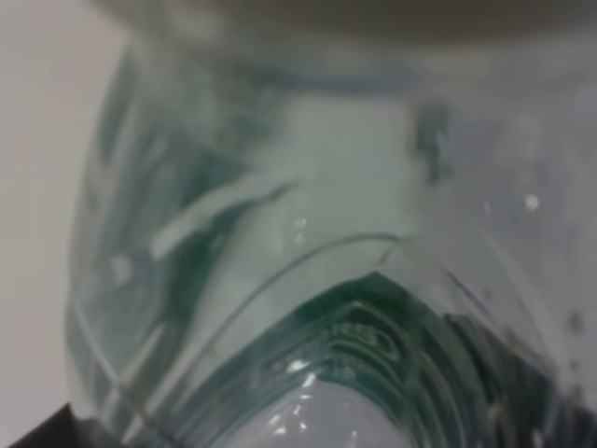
The point at (35, 281) lies at roughly 0.267 m from the camera.
The real-world distance between the point at (15, 292) and the point at (10, 265) is approximately 0.013 m.
In camera coordinates, the point at (10, 265) has a depth of 0.262 m.
The point at (19, 259) appears at a camera distance of 0.263 m.
